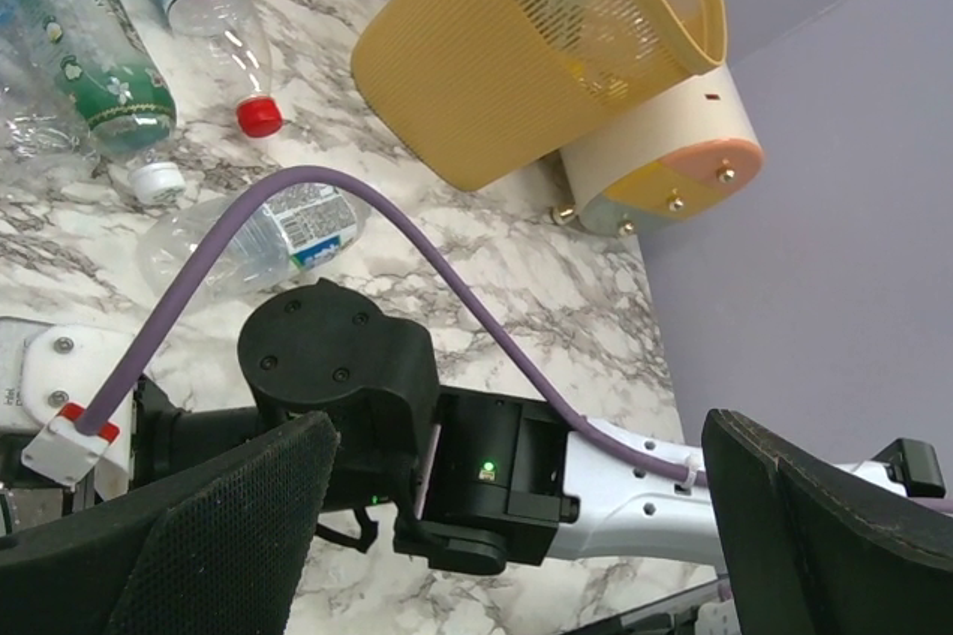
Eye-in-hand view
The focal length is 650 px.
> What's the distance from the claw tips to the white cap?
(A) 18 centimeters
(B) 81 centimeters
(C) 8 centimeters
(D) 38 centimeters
D
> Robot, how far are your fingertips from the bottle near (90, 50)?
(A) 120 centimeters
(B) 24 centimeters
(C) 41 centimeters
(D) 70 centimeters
C
